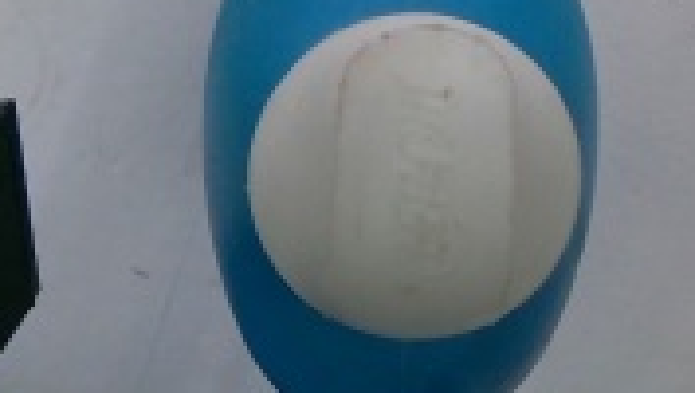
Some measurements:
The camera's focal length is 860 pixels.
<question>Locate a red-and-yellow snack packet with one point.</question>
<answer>I don't see the red-and-yellow snack packet anywhere in the frame.</answer>
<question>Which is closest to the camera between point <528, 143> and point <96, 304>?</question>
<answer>point <528, 143></answer>
